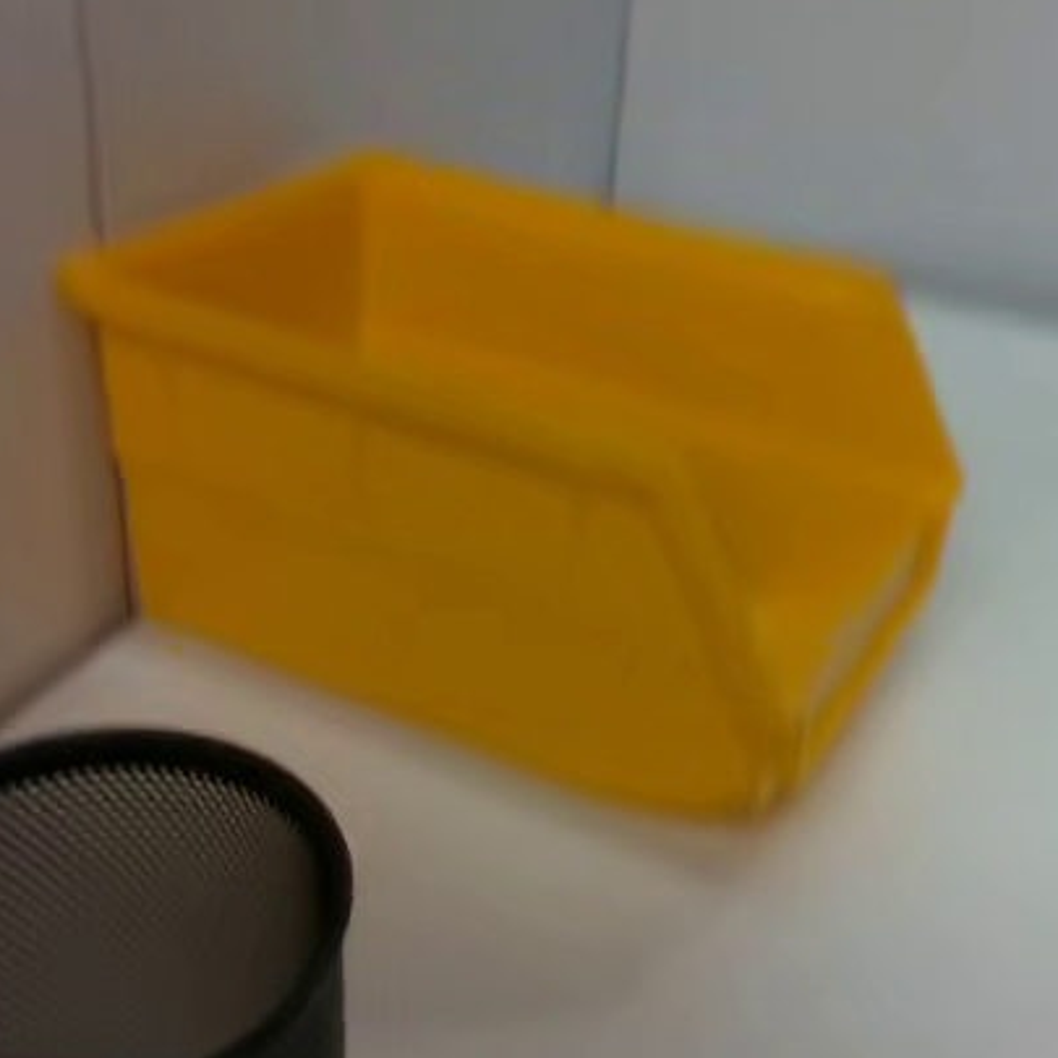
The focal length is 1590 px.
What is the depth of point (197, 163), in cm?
46.1
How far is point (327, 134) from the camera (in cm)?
52.5
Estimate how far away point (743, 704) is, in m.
0.375
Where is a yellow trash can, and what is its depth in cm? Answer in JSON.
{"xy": [576, 481], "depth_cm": 36.6}
